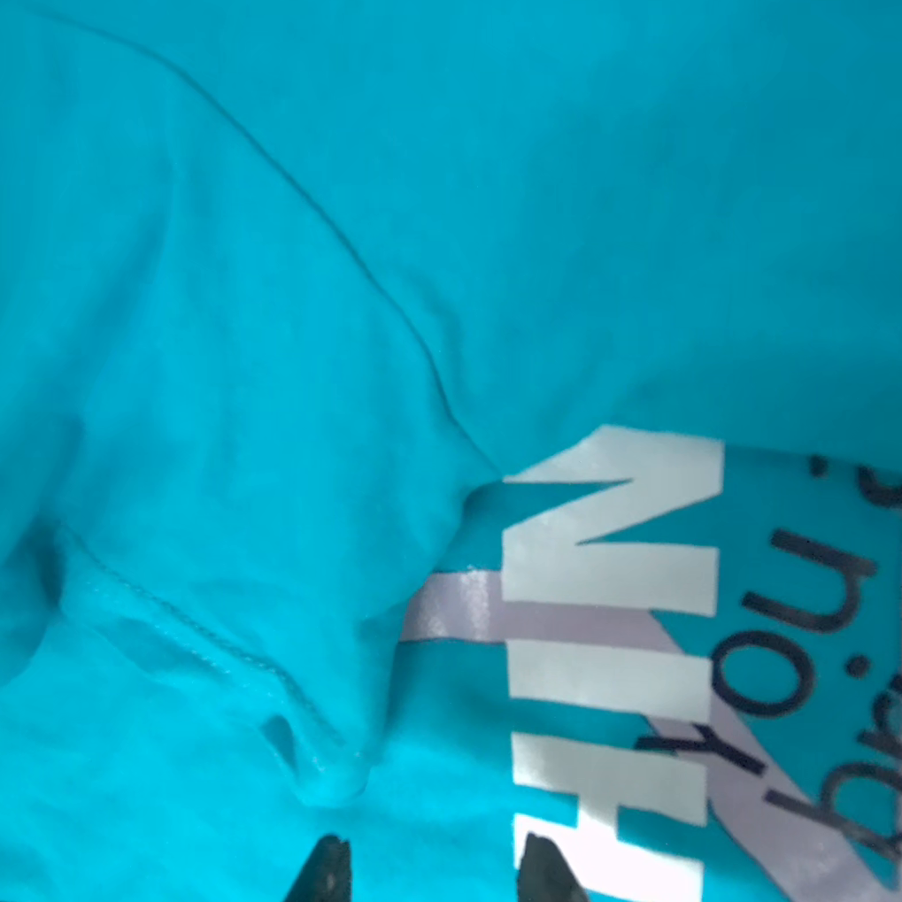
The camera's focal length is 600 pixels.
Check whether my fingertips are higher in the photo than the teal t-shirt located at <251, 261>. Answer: No
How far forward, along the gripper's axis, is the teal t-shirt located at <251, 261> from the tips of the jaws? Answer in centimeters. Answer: 4.4 centimetres
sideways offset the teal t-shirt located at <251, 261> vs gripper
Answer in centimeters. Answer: Left 2.8 centimetres
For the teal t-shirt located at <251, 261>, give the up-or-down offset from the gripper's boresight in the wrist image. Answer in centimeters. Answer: Up 7.9 centimetres
